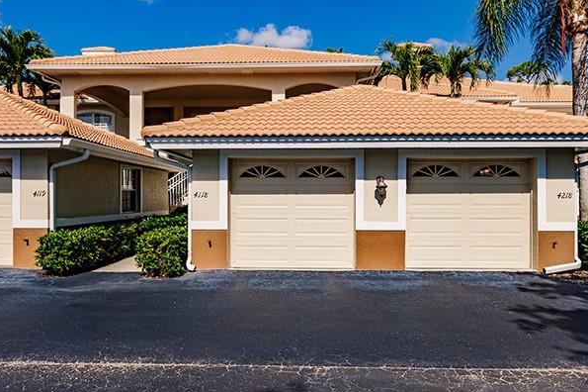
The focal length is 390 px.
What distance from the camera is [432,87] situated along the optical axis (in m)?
21.6

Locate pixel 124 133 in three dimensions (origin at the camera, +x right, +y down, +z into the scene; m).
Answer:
(-9.44, -3.48, 21.51)

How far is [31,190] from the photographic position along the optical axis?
8.90 meters

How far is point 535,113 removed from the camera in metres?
8.87

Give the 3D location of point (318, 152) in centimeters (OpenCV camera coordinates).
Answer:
(55, -95, 853)

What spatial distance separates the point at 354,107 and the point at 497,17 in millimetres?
4402

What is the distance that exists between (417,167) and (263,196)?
3560mm

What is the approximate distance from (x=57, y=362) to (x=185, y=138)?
5.02 m

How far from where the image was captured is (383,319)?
566 centimetres

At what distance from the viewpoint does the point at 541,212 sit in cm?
832

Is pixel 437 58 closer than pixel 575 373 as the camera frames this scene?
No

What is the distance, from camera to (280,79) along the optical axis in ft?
55.2

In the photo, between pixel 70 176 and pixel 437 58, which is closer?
pixel 70 176

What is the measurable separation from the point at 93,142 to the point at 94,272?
131 inches

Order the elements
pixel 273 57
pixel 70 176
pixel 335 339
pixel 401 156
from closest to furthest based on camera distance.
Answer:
pixel 335 339 < pixel 401 156 < pixel 70 176 < pixel 273 57

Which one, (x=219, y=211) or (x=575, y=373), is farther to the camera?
(x=219, y=211)

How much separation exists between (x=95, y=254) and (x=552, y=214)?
404 inches

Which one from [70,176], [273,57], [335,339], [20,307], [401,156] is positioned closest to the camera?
[335,339]

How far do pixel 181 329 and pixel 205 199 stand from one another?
12.4 feet

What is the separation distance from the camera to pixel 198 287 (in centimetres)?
734

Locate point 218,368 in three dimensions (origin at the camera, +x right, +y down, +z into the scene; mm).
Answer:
(-806, 1853, 4131)

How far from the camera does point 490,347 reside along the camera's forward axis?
4.65 meters

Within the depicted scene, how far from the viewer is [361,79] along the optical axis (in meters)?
17.5
